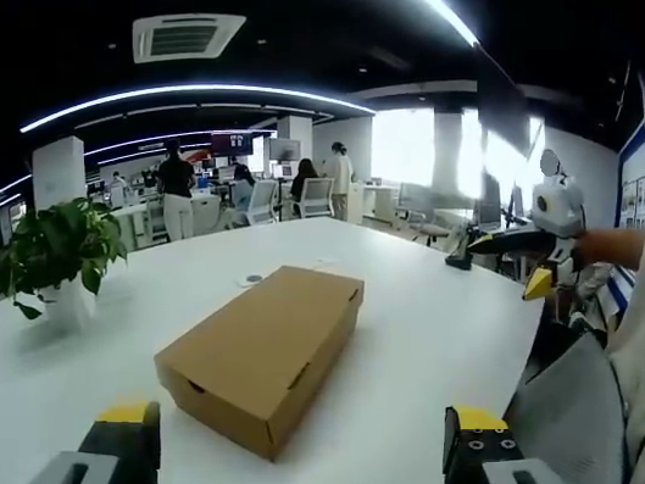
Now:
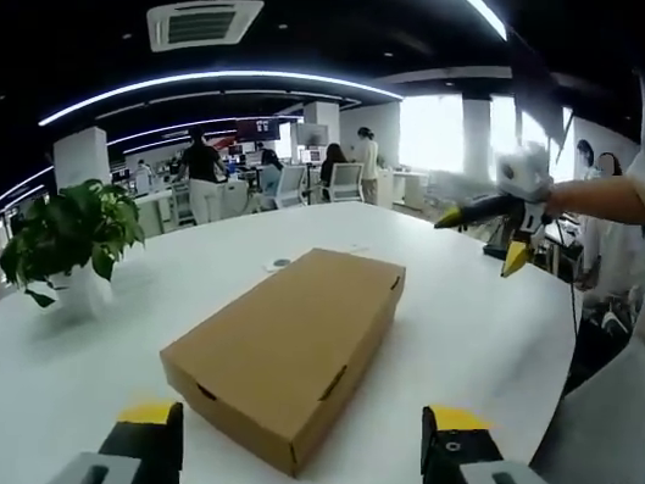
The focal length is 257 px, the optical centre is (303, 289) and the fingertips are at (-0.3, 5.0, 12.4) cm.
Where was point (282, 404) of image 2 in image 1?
[257, 391]
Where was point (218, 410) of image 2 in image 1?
[204, 403]
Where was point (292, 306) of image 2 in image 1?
[264, 317]
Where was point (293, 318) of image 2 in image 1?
[265, 327]
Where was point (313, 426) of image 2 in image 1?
[286, 411]
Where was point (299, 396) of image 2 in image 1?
[271, 385]
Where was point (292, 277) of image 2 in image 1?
[263, 292]
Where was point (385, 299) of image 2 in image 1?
[344, 309]
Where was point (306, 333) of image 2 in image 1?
[276, 338]
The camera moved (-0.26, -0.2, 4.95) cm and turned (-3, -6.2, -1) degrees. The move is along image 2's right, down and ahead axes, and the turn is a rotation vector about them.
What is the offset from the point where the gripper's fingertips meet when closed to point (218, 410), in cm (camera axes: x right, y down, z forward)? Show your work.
In image 1: (204, 403)
Lens distortion: noticeable, but triangulation still works here
Without the rotation = (204, 403) rotated by (3, 6.2, 1) degrees = (235, 382)
Disparity in y = 382 - 410 = -28 px
Pixels from centre = 382 - 289 = 93 px
Depth = (focal length * move down - pixels from centre * move ahead) / disparity = (257 * (-0.2) - 93 * 4.95) / (-28) = (-51.4 - 460.35) / (-28) = -511.75 / (-28) = 18.3 cm
Right of the camera: about -6.8 cm
Down from the camera: about 9.8 cm
Offset = (right, down, depth) - fingertips = (-6.8, 9.8, 18.3) - (-0.3, 5.0, 12.4) = (-6.5, 4.8, 5.9) cm
Is that point where the fingertips would close? no
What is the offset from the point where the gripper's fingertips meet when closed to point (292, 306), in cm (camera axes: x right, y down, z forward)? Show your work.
In image 1: (264, 317)
Lens distortion: small
Without the rotation = (264, 317) rotated by (3, 6.2, 1) degrees = (292, 303)
Disparity in y = 303 - 306 = -3 px, too small to triangulate
Depth by eye: about 28.0 cm
Right of the camera = (x - centre x) * depth / focal length = (292 - 303) * 28.0 / 257 = -1.2 cm
Down from the camera = (y - centre y) * depth / focal length = (306 - 289) * 28.0 / 257 = 1.9 cm
Offset = (right, down, depth) - fingertips = (-1.2, 1.9, 28.0) - (-0.3, 5.0, 12.4) = (-0.9, -3.1, 15.6) cm
Is that point where the fingertips would close? no
